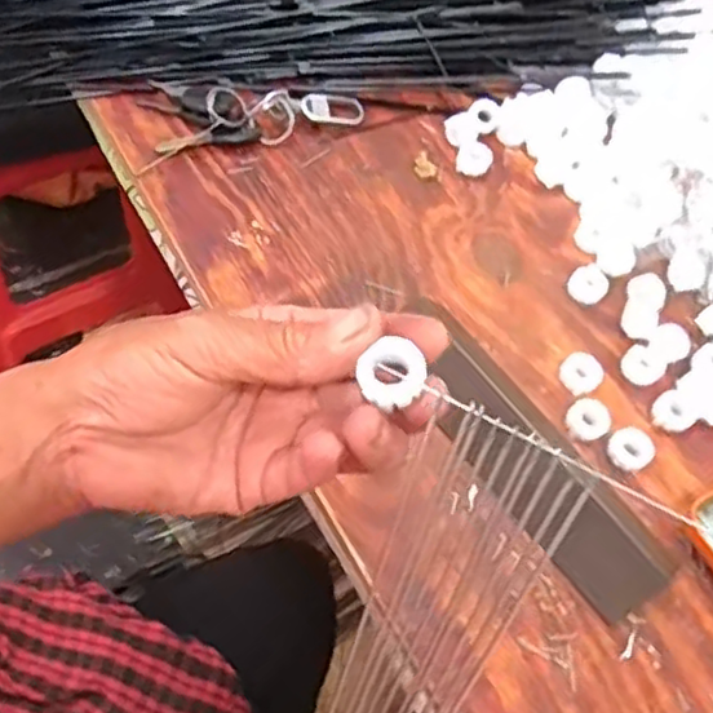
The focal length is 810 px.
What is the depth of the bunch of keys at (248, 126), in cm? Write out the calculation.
Opposite edges: (136, 171), (365, 117)
Actual size ≈ 16.0 cm
Apparent size = √((365 - 136)² + (171 - 117)²) = 235 px
Distance = focal length × actual size / apparent size = 810 × 16.0 / 235 = 55.1 cm
